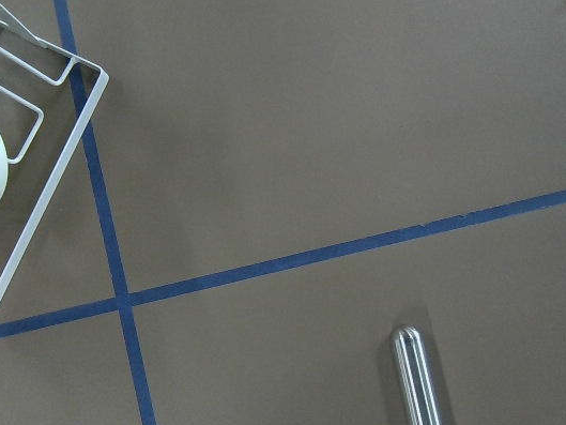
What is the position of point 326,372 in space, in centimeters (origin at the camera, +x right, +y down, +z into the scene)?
(3.3, 11.9, 36.9)

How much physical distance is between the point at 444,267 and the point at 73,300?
281 millimetres

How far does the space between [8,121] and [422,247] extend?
1.086ft

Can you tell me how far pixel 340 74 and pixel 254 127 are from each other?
8.0cm

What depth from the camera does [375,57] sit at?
1.288 ft

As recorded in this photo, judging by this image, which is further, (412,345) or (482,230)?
(482,230)

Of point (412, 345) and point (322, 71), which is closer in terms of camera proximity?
point (412, 345)

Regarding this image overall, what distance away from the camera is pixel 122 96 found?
388 millimetres

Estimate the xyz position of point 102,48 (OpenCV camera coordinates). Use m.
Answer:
(-0.140, -0.127, 0.391)

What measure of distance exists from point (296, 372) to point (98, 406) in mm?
148

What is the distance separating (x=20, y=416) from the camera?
14.34 inches

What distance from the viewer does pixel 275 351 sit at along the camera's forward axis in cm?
37.0

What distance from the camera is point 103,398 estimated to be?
14.41 inches

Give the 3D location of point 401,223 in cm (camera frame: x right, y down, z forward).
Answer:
(9.1, 0.8, 38.1)

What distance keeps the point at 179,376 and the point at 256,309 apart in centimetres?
7.5

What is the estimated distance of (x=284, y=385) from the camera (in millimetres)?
368

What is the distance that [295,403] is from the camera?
14.44 inches

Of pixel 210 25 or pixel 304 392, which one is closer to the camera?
pixel 304 392

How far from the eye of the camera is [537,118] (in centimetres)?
38.9

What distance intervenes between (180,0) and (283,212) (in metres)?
0.185

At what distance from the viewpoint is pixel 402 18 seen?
0.396 m
